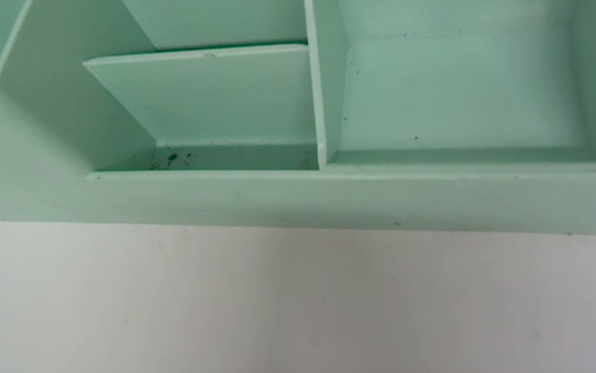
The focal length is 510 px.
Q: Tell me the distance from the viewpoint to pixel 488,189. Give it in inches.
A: ~5.8in
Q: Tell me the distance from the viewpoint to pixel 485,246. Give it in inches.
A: ~6.9in
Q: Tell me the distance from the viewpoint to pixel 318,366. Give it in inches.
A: ~6.9in
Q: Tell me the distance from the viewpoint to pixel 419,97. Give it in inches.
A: ~6.7in
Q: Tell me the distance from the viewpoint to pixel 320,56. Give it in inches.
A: ~5.8in
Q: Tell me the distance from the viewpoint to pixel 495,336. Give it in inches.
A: ~6.4in
